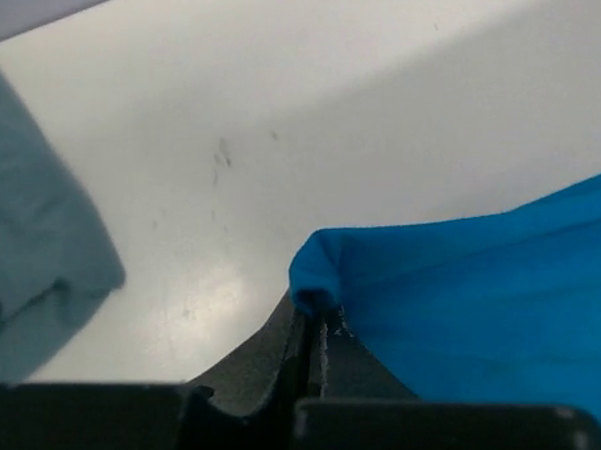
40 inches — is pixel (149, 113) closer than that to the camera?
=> yep
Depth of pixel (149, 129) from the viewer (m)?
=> approximately 0.47 metres
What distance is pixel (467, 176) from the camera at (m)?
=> approximately 0.49 metres
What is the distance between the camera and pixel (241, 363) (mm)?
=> approximately 90 millimetres
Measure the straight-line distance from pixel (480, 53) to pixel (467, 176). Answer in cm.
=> approximately 13 centimetres
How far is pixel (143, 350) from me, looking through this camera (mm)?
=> approximately 435 millimetres
